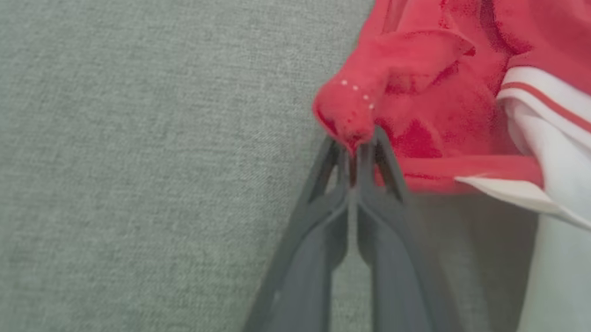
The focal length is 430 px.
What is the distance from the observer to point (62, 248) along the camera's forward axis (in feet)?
0.438

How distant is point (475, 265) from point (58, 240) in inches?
5.12

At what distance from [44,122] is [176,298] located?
0.078 metres

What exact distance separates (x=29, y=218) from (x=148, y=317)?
4.7 cm

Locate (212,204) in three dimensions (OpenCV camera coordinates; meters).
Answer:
(-0.027, 0.012, 0.146)

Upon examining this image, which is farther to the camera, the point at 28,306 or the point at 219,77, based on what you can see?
the point at 219,77

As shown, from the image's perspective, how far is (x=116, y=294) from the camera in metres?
0.129

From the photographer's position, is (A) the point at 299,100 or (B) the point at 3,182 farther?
(A) the point at 299,100

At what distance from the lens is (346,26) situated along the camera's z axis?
0.670ft

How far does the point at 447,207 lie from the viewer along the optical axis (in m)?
0.154

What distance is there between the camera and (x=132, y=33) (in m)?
0.181

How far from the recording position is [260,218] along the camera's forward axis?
0.477 feet

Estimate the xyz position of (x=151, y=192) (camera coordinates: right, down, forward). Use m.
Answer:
(-0.046, 0.008, 0.146)

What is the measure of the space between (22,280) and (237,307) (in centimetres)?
5.8

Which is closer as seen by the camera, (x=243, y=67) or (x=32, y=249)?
(x=32, y=249)

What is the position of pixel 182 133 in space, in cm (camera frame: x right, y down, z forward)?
(-4.0, -1.2, 15.9)

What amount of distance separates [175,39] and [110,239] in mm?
88

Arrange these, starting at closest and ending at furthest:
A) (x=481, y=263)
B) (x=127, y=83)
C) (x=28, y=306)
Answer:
(x=28, y=306), (x=481, y=263), (x=127, y=83)

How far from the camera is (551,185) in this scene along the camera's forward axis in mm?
118

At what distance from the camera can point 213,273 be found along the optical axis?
0.441 feet

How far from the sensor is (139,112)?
6.32 inches

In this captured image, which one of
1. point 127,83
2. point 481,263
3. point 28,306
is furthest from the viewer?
point 127,83

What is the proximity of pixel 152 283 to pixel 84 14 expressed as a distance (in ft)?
0.399
